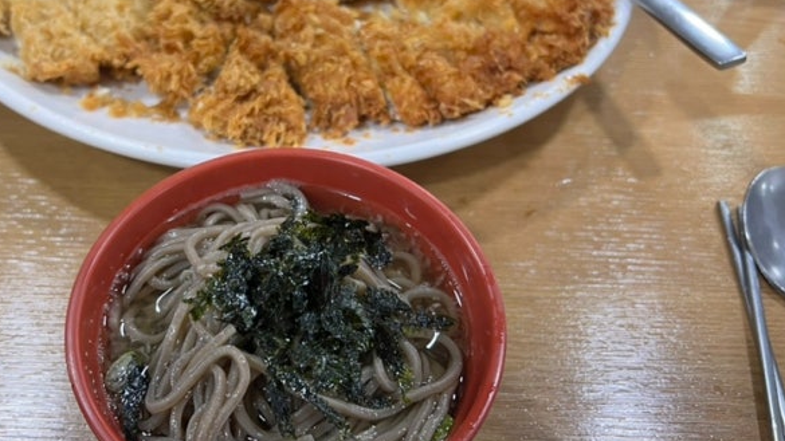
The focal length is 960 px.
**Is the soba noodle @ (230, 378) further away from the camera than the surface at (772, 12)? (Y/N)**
N.

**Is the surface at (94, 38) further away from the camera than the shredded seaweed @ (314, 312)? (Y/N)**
Y.

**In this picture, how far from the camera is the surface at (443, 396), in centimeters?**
25.5

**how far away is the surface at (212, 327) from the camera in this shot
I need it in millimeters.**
257

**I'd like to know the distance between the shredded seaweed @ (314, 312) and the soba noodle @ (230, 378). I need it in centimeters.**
2.8

